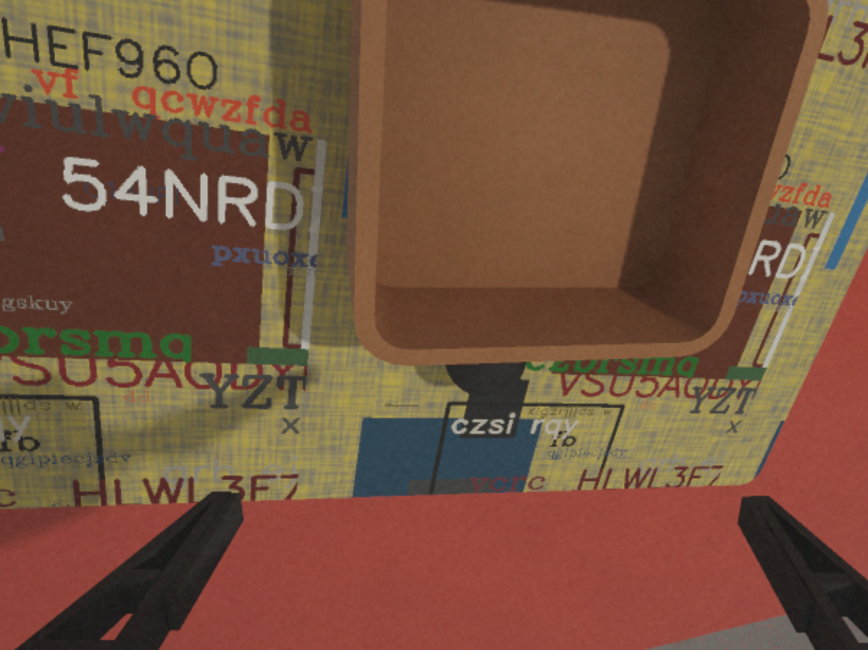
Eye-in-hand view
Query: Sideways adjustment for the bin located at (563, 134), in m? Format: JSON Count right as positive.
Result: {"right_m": 0.030}
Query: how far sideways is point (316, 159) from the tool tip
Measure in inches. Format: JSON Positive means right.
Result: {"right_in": -2.9}
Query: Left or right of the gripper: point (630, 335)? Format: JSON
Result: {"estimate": "right"}
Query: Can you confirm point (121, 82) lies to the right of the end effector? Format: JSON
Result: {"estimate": false}
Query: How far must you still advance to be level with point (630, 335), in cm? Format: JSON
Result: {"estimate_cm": 14.7}
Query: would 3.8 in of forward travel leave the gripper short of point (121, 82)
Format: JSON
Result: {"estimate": true}
